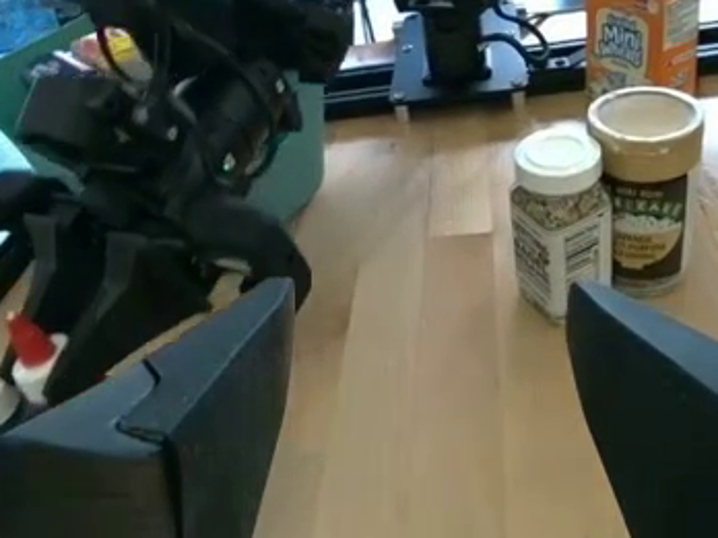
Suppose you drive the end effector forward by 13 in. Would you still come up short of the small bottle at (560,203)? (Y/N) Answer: N
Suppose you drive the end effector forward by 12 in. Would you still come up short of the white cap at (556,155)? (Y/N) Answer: N
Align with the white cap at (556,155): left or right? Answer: Right, no doubt.
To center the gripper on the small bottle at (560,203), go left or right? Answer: Right for the small bottle at (560,203).
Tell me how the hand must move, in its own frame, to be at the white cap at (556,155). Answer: Measured from the fingertips in the gripper's own frame, the white cap at (556,155) lies 3.4 in right, 1.8 in down and 9.3 in forward.
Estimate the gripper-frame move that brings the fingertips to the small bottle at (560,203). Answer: It's 3.5 in right, 2.7 in down and 8.9 in forward.
